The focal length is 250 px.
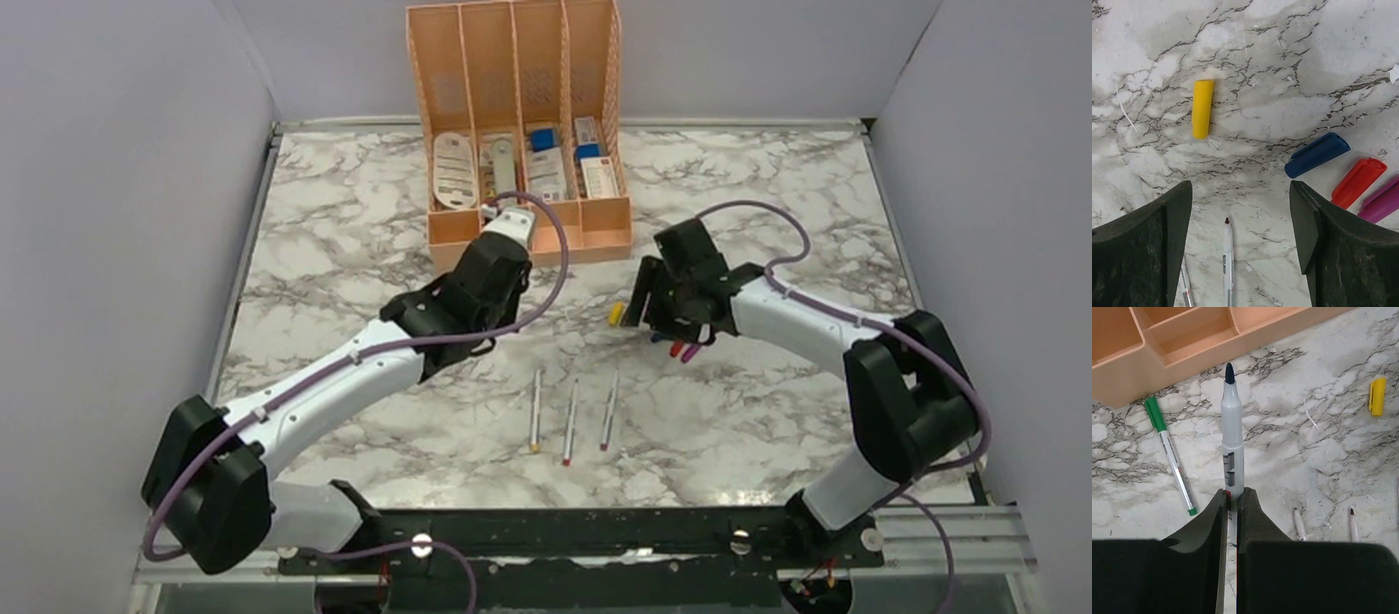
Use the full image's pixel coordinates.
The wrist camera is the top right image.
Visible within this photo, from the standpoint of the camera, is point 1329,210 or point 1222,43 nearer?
point 1329,210

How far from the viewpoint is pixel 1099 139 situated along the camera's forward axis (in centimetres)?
23.2

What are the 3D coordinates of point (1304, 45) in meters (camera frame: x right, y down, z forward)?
(0.033, -0.060, 0.137)

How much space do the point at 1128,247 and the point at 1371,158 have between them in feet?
0.44

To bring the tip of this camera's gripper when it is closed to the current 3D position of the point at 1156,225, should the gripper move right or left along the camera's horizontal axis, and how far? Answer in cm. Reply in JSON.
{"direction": "left", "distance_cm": 3.0}

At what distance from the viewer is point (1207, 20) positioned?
0.498 feet

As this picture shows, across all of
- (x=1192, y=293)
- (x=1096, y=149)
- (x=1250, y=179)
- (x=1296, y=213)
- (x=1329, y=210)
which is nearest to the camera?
(x=1329, y=210)

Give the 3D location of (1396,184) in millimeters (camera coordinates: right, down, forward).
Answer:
(88, 18, 144)

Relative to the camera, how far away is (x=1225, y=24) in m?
0.15

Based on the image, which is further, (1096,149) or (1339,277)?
(1096,149)

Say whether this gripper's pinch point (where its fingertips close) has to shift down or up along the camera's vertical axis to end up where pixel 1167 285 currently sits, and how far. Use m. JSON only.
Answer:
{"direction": "down", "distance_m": 0.036}

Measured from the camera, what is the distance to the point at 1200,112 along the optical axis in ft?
0.55

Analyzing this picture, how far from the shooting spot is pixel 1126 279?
0.229 feet

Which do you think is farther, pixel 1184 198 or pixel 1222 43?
pixel 1222 43

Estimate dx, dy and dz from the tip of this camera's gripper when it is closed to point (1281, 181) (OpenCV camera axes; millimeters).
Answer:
(28, 1, 29)

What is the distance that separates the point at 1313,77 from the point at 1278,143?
0.155 ft

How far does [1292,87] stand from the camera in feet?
0.49

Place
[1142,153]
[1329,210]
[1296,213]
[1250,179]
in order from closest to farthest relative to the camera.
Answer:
1. [1329,210]
2. [1296,213]
3. [1250,179]
4. [1142,153]

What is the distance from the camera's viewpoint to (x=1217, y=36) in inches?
6.05

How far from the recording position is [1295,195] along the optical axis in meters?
0.13

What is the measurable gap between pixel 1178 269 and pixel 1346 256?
87 mm

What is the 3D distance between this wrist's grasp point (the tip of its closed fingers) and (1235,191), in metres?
0.05

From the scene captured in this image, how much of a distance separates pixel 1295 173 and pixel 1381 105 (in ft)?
0.21

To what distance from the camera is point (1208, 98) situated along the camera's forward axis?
0.17m

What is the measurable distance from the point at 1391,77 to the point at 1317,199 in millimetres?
77

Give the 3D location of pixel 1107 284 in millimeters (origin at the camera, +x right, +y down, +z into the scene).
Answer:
(-34, 32, 63)
